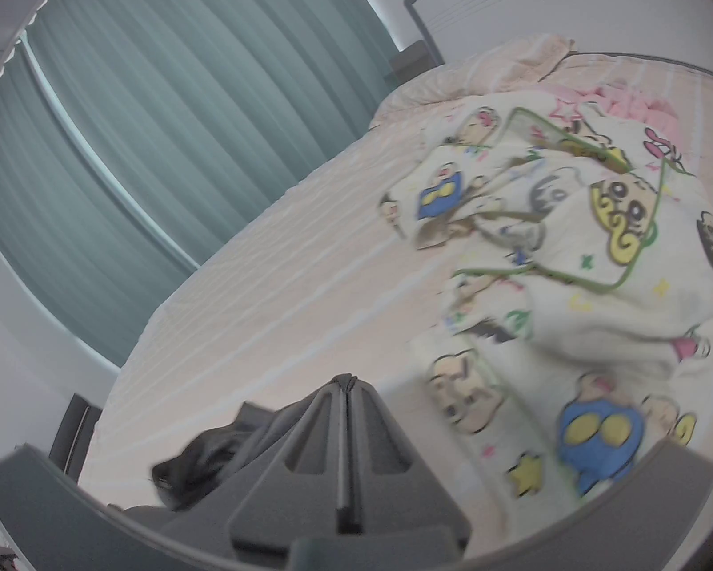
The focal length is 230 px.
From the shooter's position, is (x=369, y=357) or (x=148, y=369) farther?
(x=148, y=369)

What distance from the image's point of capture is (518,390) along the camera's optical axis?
0.311ft

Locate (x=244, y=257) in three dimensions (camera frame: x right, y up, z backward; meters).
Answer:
(-0.314, 0.075, -0.597)

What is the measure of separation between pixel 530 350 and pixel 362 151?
28.18 inches

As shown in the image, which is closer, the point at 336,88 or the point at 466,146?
the point at 466,146

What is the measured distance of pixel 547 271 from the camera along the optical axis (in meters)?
0.097

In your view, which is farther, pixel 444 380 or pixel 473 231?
pixel 473 231

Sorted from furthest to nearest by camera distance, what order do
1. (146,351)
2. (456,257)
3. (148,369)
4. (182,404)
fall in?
(146,351) → (148,369) → (182,404) → (456,257)

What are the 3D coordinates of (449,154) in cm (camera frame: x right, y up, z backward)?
(8.1, 10.9, -17.1)

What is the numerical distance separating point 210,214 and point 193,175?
250 mm

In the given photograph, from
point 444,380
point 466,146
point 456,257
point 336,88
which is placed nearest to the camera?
point 444,380

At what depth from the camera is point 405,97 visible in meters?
0.649

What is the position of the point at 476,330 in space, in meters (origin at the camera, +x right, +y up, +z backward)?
(0.073, -0.028, -0.133)

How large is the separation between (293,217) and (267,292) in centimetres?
29.3

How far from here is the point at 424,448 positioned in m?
0.120

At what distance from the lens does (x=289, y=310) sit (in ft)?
0.967

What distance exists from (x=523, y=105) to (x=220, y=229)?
57.76 inches

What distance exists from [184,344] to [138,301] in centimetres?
146.8

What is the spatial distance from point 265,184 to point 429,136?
120.1 centimetres

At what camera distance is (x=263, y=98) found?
2.983ft

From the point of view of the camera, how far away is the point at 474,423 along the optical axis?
11.1 centimetres

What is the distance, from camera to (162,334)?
24.27 inches

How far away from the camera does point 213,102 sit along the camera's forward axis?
0.836 meters
